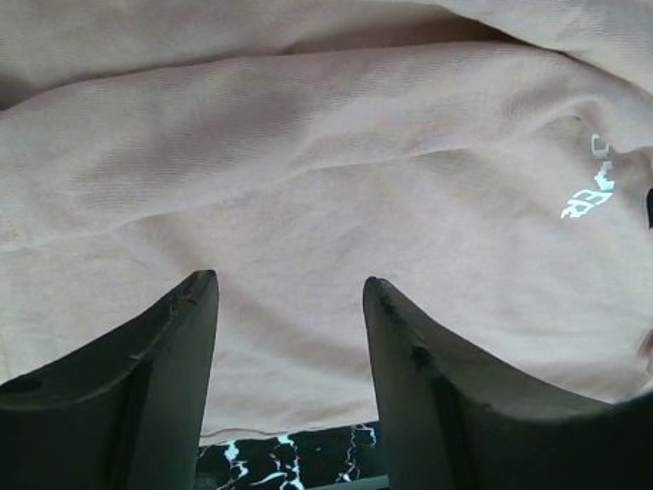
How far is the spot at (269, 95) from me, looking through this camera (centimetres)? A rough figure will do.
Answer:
17 cm
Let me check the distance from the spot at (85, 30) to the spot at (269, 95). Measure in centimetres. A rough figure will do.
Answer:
6 cm
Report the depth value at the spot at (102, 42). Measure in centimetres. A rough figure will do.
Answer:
15 cm
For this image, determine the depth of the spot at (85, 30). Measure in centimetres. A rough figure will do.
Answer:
15 cm
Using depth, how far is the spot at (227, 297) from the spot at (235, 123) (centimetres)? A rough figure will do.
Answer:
10 cm
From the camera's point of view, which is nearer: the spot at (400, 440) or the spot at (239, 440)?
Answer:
the spot at (400, 440)
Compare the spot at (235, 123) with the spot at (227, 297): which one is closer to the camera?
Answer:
the spot at (235, 123)
